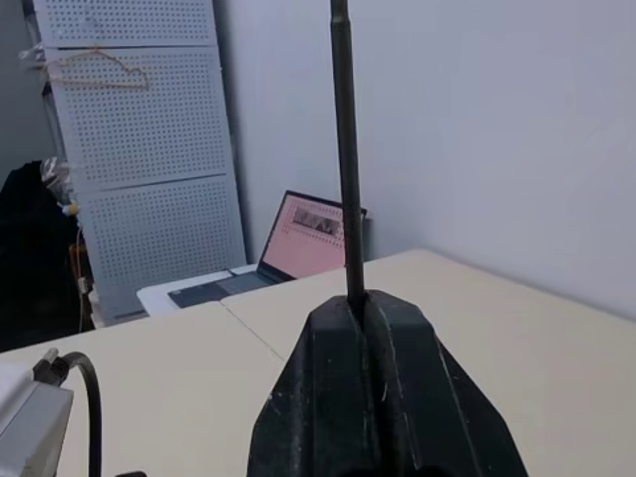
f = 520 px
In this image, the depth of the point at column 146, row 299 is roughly 41.2 in.
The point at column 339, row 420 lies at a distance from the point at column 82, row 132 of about 51.5 in.
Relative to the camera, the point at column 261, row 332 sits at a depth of 25.3 in.
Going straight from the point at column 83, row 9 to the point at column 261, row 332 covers 37.2 in.
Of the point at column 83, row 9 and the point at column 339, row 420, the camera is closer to the point at column 339, row 420.
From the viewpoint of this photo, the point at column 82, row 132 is 47.8 in away.
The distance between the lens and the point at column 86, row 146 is 48.1 in.
